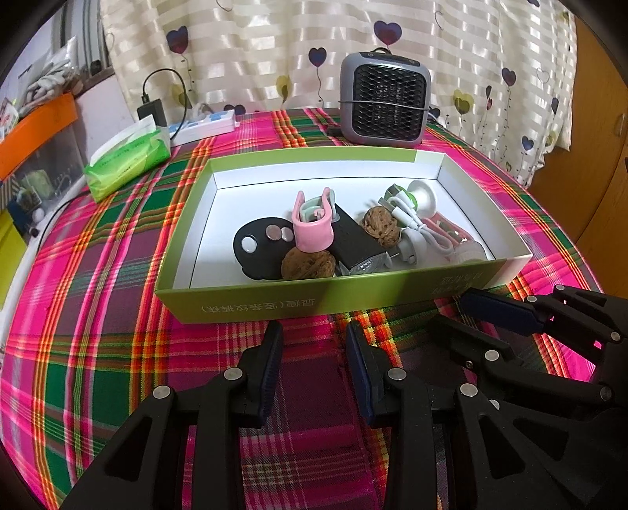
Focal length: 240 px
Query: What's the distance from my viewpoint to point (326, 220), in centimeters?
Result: ~11.8 cm
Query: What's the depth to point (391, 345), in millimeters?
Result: ~122 mm
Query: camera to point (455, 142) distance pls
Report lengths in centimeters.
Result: ~35.5 cm
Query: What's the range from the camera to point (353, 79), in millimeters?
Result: ~221 mm
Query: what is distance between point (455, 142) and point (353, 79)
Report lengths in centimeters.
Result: ~25.9 cm
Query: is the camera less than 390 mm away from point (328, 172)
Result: Yes
